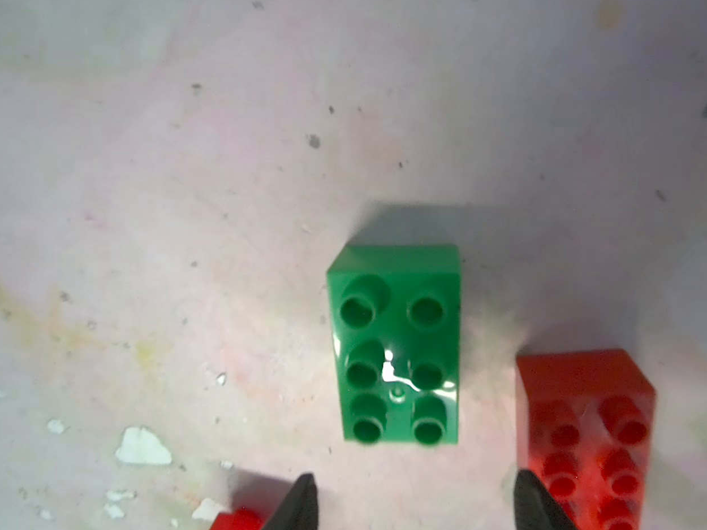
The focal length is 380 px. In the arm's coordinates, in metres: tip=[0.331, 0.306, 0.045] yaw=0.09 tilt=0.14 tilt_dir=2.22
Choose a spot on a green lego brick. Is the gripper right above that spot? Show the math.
Green lego brick: pixel (395, 287)
Spot straight below the gripper: (416, 403)
Error right in the image ≈ -0.004 m
Error up in the image ≈ 0.047 m
Image right, in the arm's axes = (cos(yaw), sin(yaw)) = (cos(0.09), sin(0.09)) = (0.996, 0.090)
Image up, in the arm's axes = (-sin(yaw), cos(yaw)) = (-0.090, 0.996)
Move = error right × image right + error up × image up = -0.004 × (0.996, 0.090) + 0.047 × (-0.090, 0.996) = (-0.008, 0.046) m
New position = tip + move = (0.331, 0.306) + (-0.008, 0.046) = (0.323, 0.352) m
Length of the move = √((-0.008)² + 0.046²) = 0.047 m
Lined up (within 0.02 m)? 0.047 ≥ 0.02, so no
